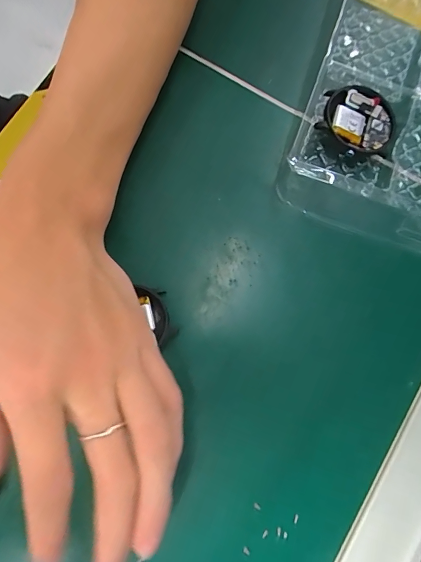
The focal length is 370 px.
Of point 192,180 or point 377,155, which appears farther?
point 192,180

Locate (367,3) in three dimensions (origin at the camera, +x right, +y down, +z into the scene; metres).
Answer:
(0.111, -0.195, 0.263)

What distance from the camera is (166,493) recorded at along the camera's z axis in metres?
0.159

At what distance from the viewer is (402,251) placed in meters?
0.233

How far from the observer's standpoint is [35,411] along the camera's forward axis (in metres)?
0.147

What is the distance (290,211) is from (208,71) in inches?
4.94

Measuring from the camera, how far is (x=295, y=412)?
372 mm

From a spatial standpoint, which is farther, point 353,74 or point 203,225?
point 203,225

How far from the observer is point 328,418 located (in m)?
0.346

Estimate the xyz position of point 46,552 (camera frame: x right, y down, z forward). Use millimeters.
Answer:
(-71, 117, 160)

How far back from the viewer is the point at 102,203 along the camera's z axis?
0.199 meters

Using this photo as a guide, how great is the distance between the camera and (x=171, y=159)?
36.1cm

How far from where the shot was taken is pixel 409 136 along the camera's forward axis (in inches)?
9.35

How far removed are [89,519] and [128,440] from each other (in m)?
0.042

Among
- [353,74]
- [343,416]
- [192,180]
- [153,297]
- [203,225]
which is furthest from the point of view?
[203,225]

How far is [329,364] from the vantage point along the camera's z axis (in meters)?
0.339

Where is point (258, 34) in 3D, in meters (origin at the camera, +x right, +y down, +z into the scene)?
(0.057, -0.294, 0.445)

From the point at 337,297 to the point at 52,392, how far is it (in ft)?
0.765

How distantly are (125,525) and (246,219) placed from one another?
270 mm

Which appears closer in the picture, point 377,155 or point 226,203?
point 377,155

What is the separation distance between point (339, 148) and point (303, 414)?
0.835ft

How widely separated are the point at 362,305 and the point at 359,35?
18.9cm

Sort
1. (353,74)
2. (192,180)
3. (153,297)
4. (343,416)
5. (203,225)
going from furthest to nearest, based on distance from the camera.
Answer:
(203,225) → (192,180) → (343,416) → (353,74) → (153,297)
